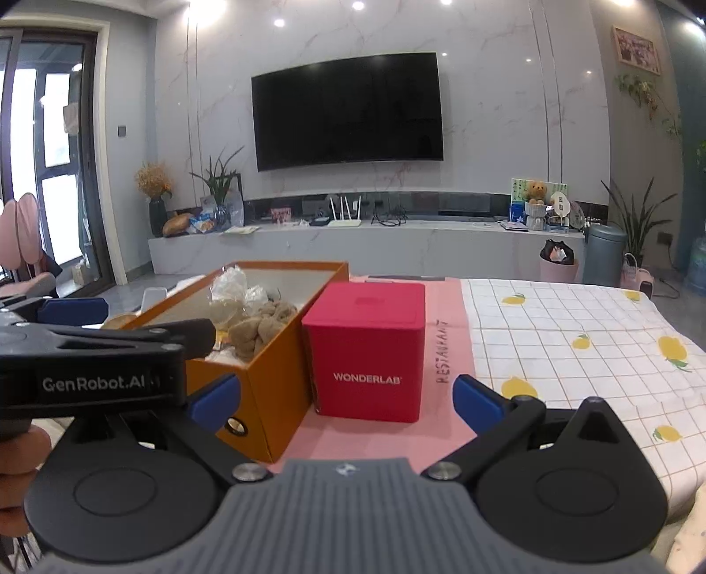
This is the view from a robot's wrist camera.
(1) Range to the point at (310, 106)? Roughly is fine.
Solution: Around 176 centimetres.
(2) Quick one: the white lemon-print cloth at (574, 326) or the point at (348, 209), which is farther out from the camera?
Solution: The point at (348, 209), by depth.
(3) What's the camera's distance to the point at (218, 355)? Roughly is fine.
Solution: That's 38 centimetres.
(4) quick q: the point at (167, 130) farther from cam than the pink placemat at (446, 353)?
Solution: yes
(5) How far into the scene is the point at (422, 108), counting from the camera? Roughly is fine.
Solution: It's 162 centimetres away.
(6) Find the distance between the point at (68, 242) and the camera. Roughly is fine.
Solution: About 240 centimetres from the camera.
